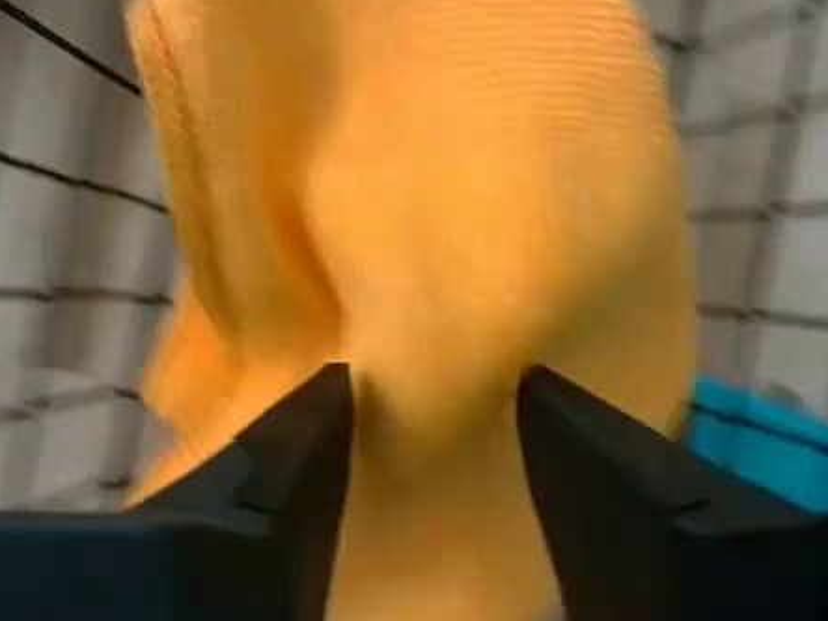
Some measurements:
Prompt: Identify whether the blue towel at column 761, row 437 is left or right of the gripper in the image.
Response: Right.

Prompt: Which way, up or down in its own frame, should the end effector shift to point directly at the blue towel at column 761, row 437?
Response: Down.

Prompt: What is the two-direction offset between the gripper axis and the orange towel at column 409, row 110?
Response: 0.01 metres left, 0.05 metres up.

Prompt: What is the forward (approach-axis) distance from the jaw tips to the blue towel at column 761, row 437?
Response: 0.09 metres.

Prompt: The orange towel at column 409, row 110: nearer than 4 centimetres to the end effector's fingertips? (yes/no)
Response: No.

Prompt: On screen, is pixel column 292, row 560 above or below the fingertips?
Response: Below.

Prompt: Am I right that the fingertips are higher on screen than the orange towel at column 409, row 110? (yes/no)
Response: No.

